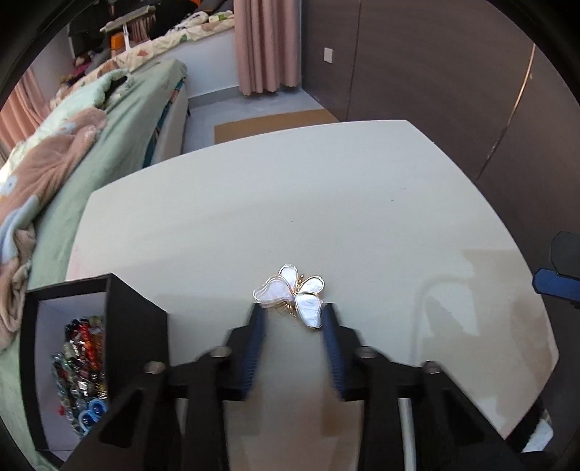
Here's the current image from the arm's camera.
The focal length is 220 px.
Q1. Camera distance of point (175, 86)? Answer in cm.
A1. 75.6 cm

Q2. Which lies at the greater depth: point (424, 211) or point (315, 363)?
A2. point (424, 211)

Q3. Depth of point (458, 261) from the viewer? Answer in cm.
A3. 13.8 cm

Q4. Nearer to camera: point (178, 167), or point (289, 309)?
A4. point (289, 309)

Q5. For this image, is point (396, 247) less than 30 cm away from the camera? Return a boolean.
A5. true

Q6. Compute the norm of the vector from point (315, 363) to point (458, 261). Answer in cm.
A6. 13.1 cm

